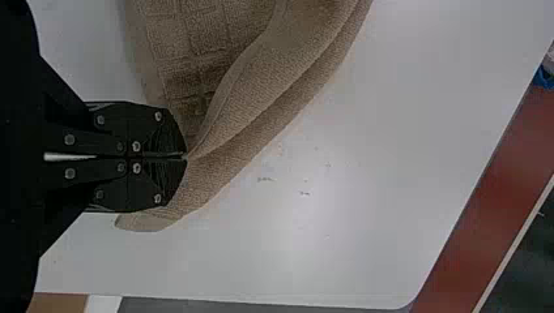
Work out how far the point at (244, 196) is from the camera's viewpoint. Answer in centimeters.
26.7 centimeters
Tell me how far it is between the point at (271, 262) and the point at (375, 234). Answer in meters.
0.140 meters
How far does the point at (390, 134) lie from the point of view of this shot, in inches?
12.4 inches
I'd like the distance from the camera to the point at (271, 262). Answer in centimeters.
30.3 centimeters
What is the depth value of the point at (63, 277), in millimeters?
224 millimeters
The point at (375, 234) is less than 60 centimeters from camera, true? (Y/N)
Y
